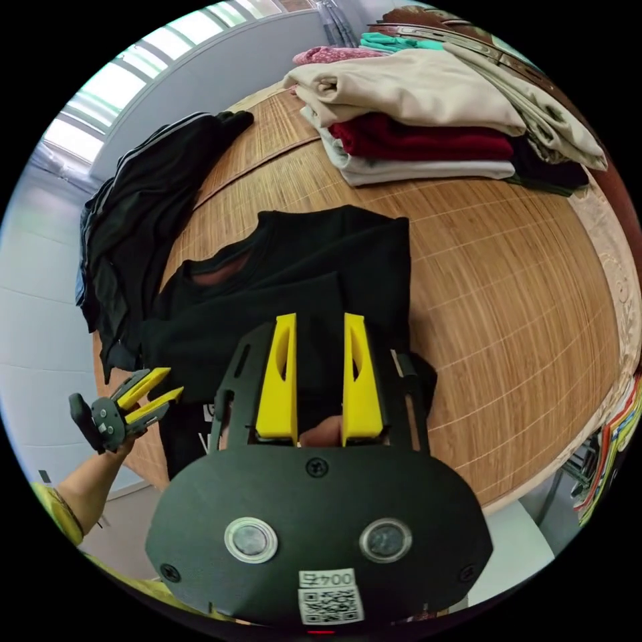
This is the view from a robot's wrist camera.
sensor-to-point at (345,165) distance: 16.2 centimeters
the point at (441,474)–the point at (301,477) distance: 4.3 centimeters
camera-to-point at (301,477) distance: 4.2 centimeters
direct distance the point at (425,333)–the point at (473,403): 9.3 centimeters
the point at (473,403) observed depth: 14.3 centimeters
the point at (265,204) distance to camera: 24.1 centimeters
depth of the point at (441,474): 3.9 centimeters
the point at (425,333) depth from viewpoint: 16.6 centimeters
